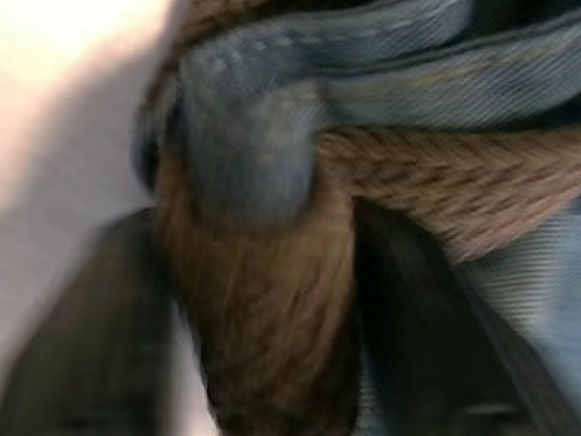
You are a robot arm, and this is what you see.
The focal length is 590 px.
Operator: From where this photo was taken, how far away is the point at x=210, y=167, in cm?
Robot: 7.1 cm
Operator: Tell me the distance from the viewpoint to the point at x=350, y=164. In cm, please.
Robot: 8.8 cm
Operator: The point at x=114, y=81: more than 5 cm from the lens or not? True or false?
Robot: True
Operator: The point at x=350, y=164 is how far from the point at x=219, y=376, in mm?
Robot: 35 mm
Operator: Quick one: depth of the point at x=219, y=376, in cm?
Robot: 7.7 cm
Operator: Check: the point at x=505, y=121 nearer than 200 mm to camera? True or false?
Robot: True
